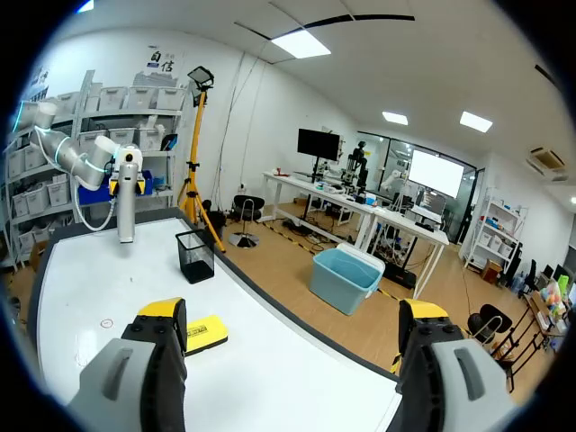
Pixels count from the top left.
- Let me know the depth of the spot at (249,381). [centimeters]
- 20.7 centimeters from the camera.
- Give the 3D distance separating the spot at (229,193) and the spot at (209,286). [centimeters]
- 265.7 centimeters
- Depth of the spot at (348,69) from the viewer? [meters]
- 2.220 meters from the camera.
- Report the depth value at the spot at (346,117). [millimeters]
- Its depth is about 4666 millimeters.
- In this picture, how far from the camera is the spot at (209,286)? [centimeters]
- Approximately 38.8 centimeters.
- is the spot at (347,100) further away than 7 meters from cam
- No
